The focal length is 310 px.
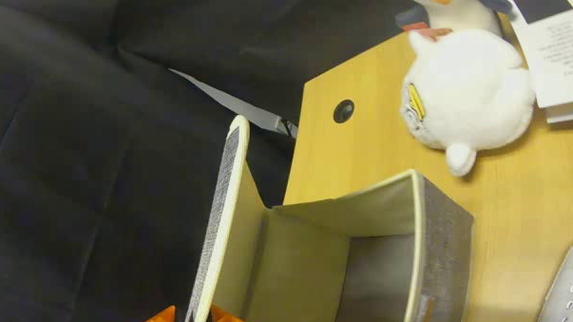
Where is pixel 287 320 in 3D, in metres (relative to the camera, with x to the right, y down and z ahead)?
(0.014, 0.215, 0.330)

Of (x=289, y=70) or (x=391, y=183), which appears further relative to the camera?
(x=289, y=70)

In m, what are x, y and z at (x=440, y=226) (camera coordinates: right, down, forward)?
(0.135, 0.057, 0.237)

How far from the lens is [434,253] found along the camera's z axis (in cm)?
21.8

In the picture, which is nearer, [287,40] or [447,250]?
[447,250]

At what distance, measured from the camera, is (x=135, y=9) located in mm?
687

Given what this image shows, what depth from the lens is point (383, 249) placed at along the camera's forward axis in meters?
0.396

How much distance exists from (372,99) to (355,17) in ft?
0.749

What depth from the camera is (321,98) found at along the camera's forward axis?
758 millimetres

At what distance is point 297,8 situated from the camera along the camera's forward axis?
0.642 metres

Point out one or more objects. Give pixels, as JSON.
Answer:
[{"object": "booklet", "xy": [563, 45]}]

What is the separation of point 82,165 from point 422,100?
83.3cm

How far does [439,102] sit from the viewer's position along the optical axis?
0.329m

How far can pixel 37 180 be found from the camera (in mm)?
643

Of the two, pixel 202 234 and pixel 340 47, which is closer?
pixel 340 47

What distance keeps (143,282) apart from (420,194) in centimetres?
83.7

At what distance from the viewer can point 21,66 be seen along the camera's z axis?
65.6cm

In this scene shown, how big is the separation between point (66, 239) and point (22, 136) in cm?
37.0
